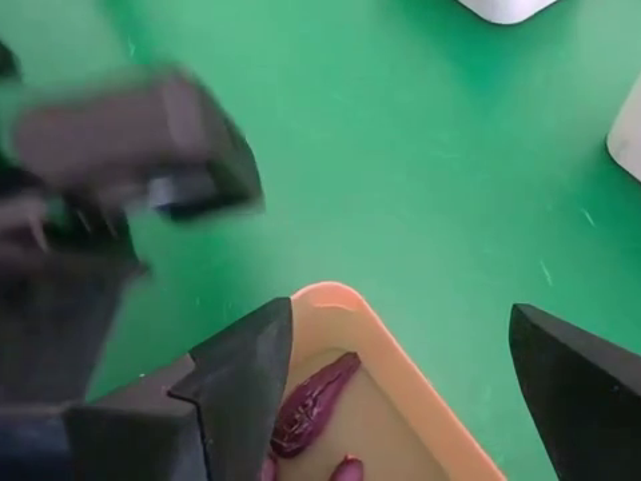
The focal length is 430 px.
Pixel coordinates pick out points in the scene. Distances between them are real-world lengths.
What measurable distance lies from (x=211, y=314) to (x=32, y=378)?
0.479 ft

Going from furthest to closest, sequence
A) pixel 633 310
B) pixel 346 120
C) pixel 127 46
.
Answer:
pixel 127 46, pixel 346 120, pixel 633 310

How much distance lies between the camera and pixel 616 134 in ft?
0.865

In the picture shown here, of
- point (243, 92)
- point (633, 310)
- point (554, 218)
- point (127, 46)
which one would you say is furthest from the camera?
point (127, 46)

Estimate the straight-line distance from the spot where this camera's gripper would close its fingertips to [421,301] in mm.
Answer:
140

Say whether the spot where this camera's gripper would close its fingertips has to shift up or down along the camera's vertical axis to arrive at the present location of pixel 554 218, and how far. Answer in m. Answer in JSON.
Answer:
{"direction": "up", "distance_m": 0.033}

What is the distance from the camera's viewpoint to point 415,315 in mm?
239

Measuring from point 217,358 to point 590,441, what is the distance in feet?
0.216

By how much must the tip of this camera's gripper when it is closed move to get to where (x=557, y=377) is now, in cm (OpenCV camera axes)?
(2.4, 0.8, -2.7)

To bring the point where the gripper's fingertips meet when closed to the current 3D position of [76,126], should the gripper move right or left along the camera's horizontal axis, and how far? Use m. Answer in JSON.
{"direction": "left", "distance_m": 0.069}

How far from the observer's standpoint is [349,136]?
0.303m

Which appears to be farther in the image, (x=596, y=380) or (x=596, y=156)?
(x=596, y=156)

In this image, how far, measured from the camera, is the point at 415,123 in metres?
0.302

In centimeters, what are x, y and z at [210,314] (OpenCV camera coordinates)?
(-6.2, 4.2, 25.4)

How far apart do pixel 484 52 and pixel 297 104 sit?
153 millimetres

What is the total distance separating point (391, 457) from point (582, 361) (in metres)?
0.157

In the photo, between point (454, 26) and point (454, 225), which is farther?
point (454, 26)

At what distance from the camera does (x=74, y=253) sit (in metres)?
0.112

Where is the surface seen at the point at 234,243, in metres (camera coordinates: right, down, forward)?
(-0.052, 0.002, 0.273)

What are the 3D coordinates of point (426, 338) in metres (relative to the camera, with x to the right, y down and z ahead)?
(0.058, 0.054, 0.232)

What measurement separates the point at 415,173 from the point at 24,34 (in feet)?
1.155

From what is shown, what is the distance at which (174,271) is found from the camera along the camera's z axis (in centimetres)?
26.9

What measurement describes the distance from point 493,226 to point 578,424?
0.652 feet

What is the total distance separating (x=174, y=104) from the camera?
0.295 ft

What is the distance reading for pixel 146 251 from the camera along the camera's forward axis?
0.278 metres

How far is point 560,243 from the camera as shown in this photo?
0.248 m
